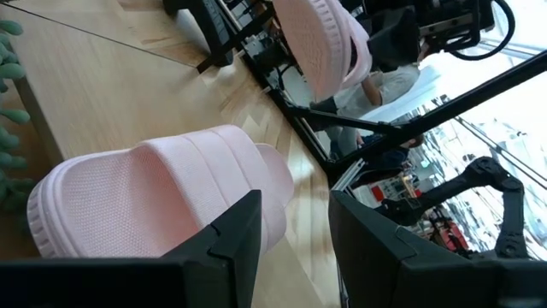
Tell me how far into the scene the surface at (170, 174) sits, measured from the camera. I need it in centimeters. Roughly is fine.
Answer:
16 centimeters
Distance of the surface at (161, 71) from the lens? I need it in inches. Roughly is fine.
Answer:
11 inches
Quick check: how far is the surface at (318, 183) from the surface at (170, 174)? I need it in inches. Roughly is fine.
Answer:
24 inches
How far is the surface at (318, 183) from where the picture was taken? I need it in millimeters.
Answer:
727 millimeters
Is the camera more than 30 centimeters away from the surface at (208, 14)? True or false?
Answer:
True
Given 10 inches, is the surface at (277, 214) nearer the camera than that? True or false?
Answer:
True
